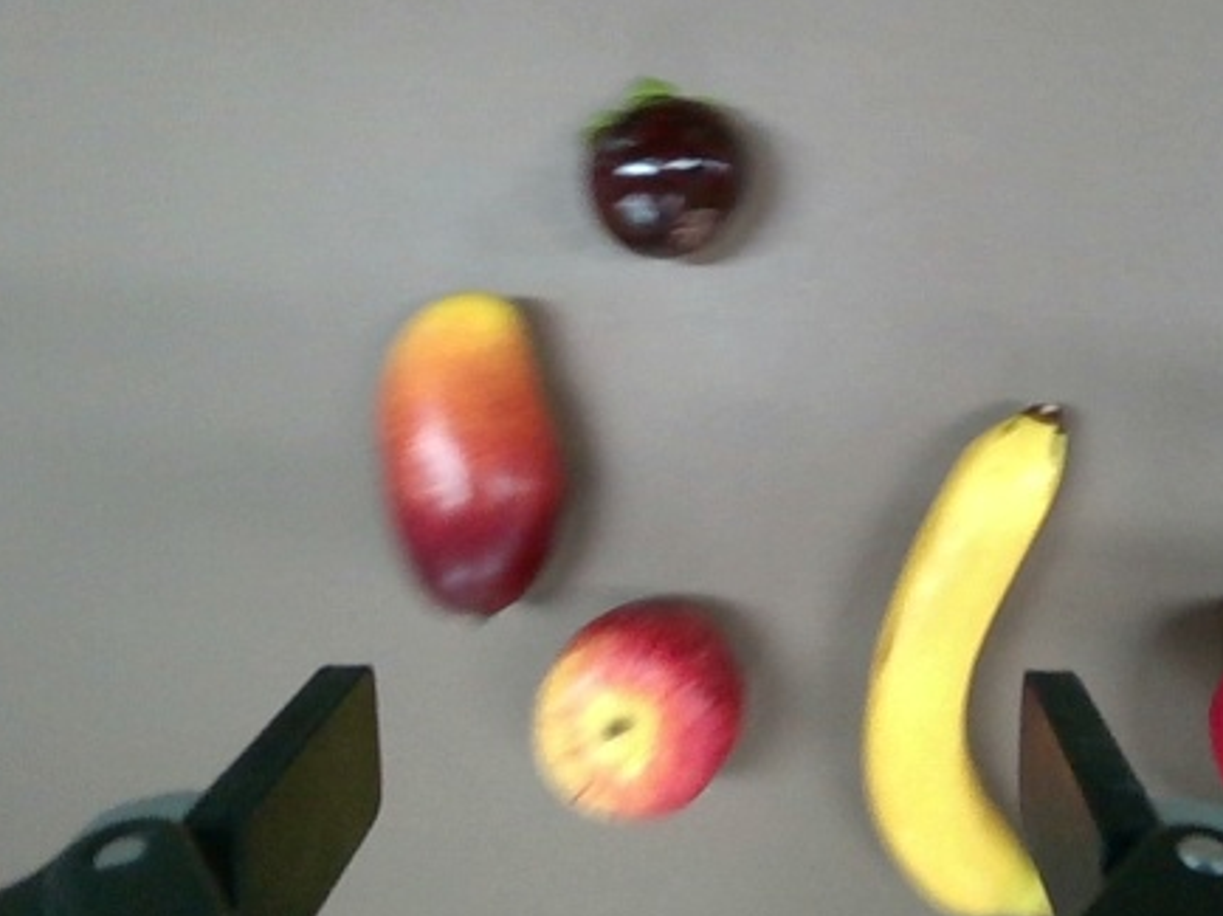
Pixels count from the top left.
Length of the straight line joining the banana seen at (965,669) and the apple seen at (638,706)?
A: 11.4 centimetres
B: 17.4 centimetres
A
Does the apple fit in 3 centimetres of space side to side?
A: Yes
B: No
B
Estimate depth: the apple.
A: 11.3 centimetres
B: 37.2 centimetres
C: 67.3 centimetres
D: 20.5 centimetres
B
